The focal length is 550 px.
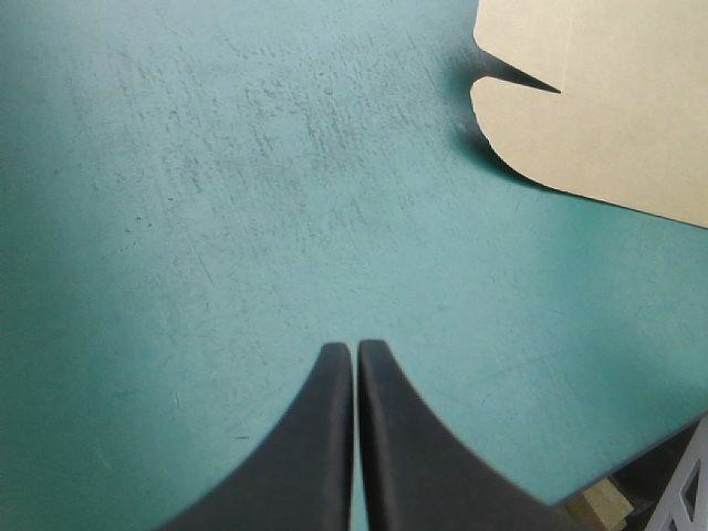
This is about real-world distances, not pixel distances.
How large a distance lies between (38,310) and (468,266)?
336 millimetres

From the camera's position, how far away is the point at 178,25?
555 mm

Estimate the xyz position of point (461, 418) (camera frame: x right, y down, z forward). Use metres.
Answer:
(0.083, 0.134, 0.409)

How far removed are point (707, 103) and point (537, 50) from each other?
7.46 inches

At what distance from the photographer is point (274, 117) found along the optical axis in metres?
0.52

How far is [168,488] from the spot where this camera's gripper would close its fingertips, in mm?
290

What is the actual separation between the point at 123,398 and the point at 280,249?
159 mm

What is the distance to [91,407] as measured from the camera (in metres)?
0.37

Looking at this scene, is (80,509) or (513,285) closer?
(80,509)

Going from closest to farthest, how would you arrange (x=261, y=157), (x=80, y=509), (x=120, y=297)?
(x=80, y=509), (x=120, y=297), (x=261, y=157)

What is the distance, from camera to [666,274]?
1.675 ft

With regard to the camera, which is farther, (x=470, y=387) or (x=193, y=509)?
(x=470, y=387)

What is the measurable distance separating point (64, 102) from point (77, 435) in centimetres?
28.7

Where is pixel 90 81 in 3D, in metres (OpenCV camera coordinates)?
(-0.235, -0.143, 0.501)

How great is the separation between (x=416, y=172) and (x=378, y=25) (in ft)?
0.66

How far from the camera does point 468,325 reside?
44.8 centimetres

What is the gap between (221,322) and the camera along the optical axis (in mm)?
412

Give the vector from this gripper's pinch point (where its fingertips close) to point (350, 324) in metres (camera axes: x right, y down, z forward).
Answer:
(-0.001, 0.037, 0.310)

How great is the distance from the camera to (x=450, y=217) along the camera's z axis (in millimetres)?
499

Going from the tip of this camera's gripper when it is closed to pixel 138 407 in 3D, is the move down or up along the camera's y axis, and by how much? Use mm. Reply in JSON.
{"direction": "down", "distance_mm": 83}

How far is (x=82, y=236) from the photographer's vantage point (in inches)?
16.76

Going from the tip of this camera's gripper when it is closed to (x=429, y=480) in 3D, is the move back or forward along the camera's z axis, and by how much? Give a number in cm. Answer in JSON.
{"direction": "back", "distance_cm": 5.2}

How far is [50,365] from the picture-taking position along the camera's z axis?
376mm

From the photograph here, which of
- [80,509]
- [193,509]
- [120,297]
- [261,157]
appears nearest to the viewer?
[193,509]

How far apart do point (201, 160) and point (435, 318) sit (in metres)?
0.24

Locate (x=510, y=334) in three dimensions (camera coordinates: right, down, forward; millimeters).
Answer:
(132, 79, 450)
